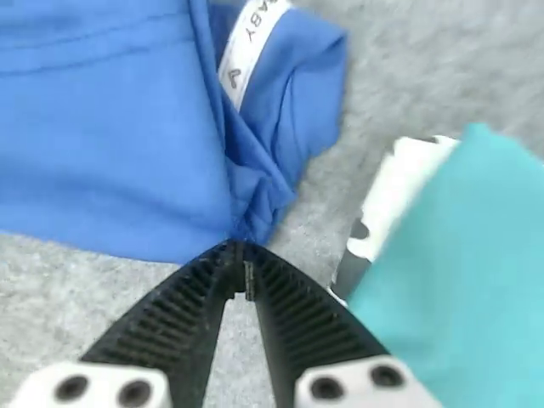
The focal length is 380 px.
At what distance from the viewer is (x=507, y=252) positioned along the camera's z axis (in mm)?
125

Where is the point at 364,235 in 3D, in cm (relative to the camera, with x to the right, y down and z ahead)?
(3.5, 1.3, 13.9)

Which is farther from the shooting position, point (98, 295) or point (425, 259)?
point (98, 295)

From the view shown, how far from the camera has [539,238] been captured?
124 mm

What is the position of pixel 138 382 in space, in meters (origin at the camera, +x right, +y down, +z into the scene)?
(-0.025, 0.035, 0.074)

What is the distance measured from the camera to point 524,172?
0.371 feet

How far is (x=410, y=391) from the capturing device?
0.238 feet

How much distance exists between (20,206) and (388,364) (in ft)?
0.447

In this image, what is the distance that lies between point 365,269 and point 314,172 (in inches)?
1.59

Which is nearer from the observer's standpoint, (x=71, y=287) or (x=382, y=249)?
(x=382, y=249)

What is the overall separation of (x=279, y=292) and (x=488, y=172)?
2.77 inches

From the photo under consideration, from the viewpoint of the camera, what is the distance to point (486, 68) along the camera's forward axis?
12.8 centimetres

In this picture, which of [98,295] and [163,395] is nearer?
[163,395]

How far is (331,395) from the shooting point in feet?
0.247

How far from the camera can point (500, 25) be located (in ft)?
0.404

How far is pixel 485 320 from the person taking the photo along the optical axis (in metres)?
0.134

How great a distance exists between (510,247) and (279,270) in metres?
0.075

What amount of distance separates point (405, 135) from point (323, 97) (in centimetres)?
3.3

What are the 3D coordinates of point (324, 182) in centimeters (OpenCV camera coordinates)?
(2.2, -0.7, 14.5)

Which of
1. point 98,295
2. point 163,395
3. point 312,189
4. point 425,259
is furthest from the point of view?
point 98,295

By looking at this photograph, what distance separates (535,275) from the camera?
0.425ft

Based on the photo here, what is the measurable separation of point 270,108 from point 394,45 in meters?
0.045

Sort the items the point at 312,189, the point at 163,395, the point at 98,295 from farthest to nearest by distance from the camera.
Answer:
the point at 98,295 → the point at 312,189 → the point at 163,395
